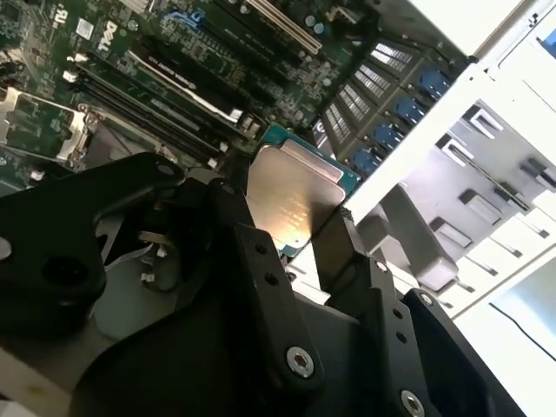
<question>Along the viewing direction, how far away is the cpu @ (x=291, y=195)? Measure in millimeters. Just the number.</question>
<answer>151</answer>
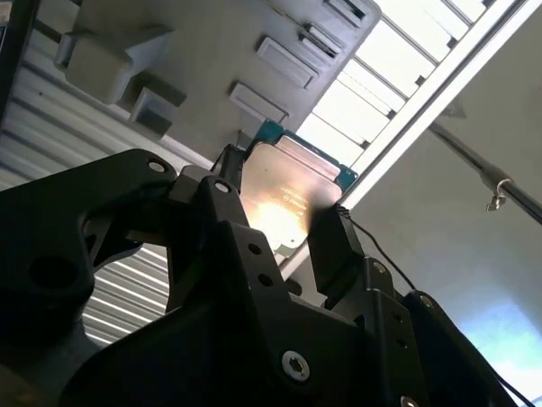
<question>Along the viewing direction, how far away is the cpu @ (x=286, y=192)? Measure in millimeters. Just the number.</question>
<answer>144</answer>
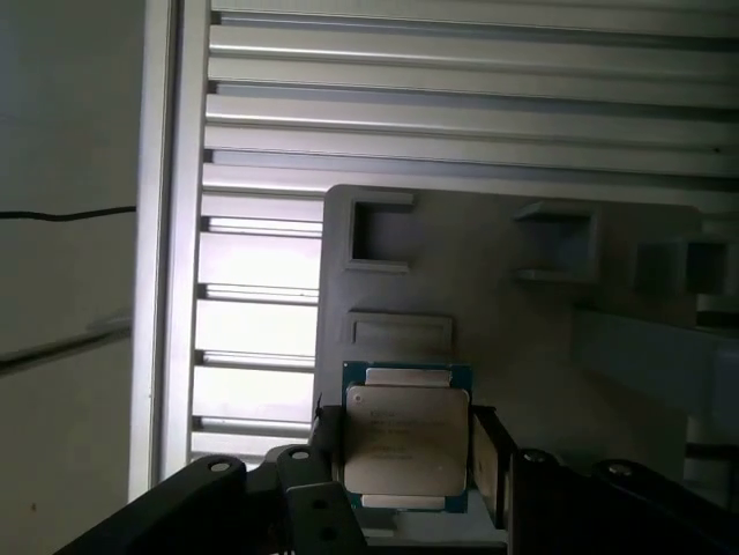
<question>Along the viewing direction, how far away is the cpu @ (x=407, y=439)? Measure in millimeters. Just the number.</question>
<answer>155</answer>
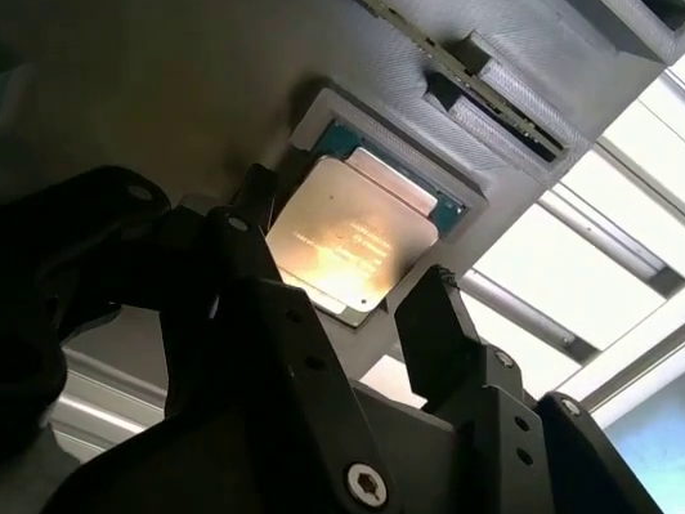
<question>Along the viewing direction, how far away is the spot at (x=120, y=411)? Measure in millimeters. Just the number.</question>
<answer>209</answer>
